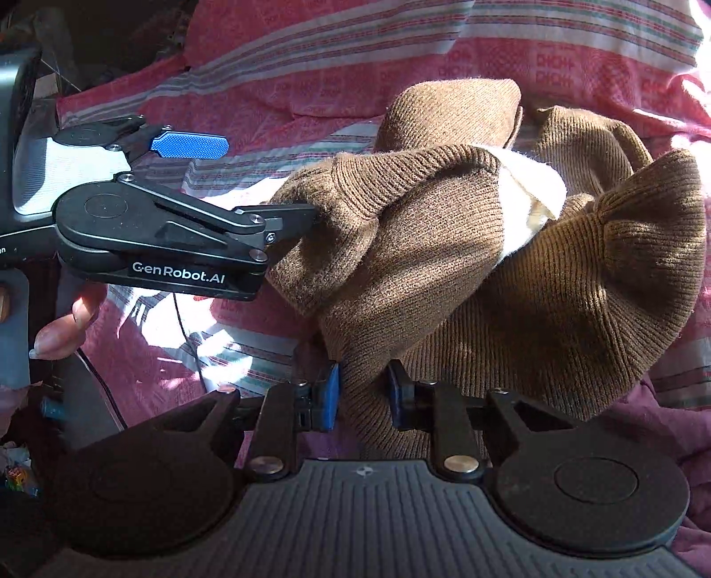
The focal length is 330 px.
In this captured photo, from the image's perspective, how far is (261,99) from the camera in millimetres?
463

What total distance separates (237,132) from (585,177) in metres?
0.514

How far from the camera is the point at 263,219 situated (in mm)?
122

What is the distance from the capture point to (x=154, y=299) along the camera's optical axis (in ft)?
1.352

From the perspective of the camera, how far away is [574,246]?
131 mm

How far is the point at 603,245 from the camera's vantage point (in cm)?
12.0

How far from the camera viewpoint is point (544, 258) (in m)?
0.138

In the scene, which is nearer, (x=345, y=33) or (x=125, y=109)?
(x=345, y=33)

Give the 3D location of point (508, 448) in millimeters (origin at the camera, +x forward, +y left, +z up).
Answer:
(66, -34, -36)

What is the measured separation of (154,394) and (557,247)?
0.431 meters

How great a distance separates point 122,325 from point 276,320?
0.355 m

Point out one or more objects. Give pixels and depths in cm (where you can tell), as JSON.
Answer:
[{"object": "red striped cloth", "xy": [556, 58], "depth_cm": 20.0}, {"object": "crumpled brown knit garment", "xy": [489, 276]}, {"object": "purple garment", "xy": [645, 427]}, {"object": "thin black cable", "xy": [187, 339]}]

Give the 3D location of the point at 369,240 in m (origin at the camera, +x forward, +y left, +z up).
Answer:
(0.137, -0.003, 0.021)

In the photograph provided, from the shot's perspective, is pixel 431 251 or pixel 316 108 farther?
pixel 316 108

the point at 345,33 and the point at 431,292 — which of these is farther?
the point at 345,33

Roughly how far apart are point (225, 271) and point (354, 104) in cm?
34.4

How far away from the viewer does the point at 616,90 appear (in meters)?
0.177

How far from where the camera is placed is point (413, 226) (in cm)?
13.0
